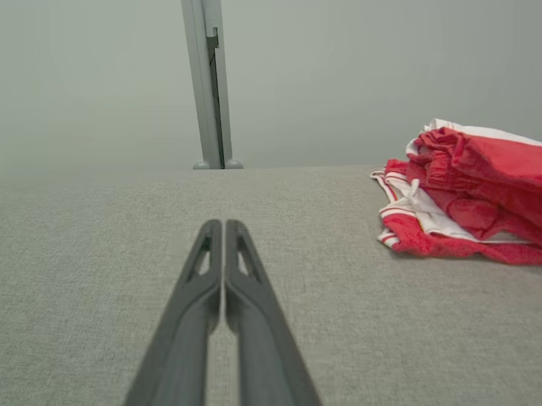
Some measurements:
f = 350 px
Give an estimate of the distance between the point at <98, 211> and the garment at <512, 205>. 37cm.
The point at <526, 20> vs the point at <383, 314>, which is nearer the lens? The point at <383, 314>.
which one closer to camera, the garment at <512, 205> or the point at <458, 36>? The garment at <512, 205>.
What's the range from the camera to the point at <98, 211>? 35cm.
